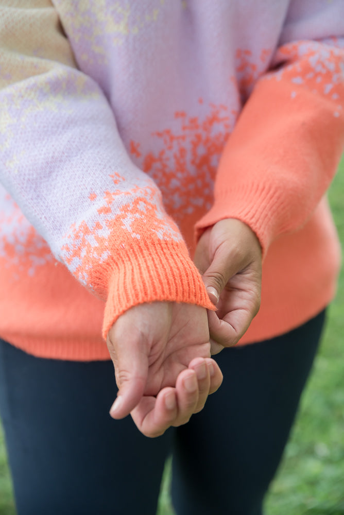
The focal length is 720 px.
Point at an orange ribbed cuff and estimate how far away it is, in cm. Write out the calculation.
Pixel: (153, 278)
Edges: (108, 289), (196, 268)
Size in the image = sqrt((196 - 108)^2 + (289 - 268)^2) = 90 px
True size: about 8.0 cm
Distance from the camera = focal length * true size / size in the image = 720 * 8.0 / 90 = 64.0 cm
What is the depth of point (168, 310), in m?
0.641
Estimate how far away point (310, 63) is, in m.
0.803
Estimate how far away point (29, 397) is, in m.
0.833
